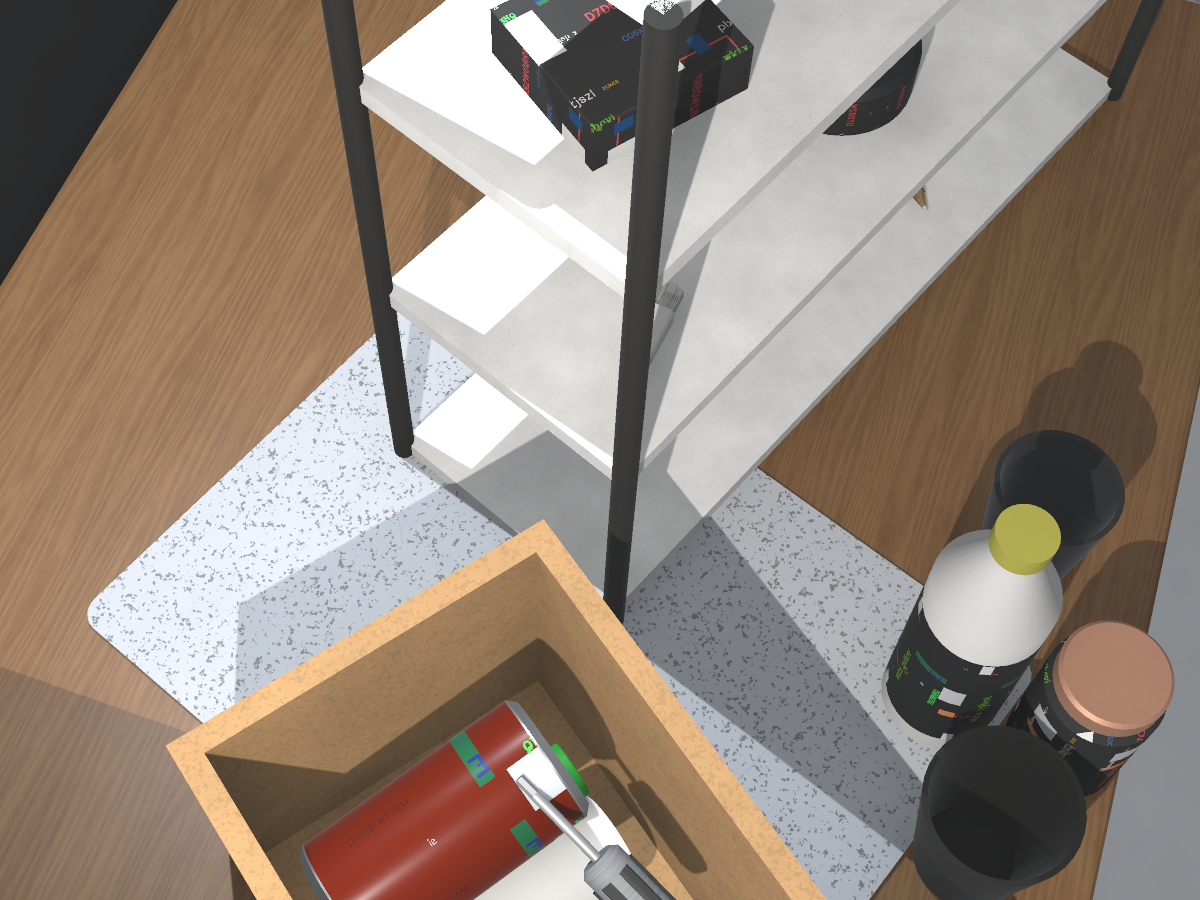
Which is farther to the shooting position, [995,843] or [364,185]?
[995,843]

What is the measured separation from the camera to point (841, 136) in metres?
0.937

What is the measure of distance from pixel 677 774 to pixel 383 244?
29.0cm

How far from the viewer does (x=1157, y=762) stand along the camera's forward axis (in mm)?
1828

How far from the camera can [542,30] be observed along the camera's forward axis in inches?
28.36

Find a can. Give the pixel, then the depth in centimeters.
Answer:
(449, 818), 77.4 centimeters

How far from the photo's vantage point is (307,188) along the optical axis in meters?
1.125

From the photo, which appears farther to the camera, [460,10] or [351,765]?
[351,765]

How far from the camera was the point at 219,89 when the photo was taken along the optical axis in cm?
116.2

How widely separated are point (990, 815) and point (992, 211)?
15.61 inches

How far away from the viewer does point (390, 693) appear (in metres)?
0.843

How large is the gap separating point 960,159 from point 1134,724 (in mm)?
434

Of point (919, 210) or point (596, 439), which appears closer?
point (596, 439)

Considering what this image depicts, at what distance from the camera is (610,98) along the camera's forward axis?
27.72 inches

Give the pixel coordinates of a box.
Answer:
[602, 67]

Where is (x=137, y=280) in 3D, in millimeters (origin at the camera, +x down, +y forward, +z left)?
(-106, 1087, 290)

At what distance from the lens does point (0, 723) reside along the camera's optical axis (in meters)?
0.947

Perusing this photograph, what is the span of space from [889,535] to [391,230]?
37.0cm

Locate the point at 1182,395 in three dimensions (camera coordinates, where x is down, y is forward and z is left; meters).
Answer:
(-0.034, 1.067, -0.358)
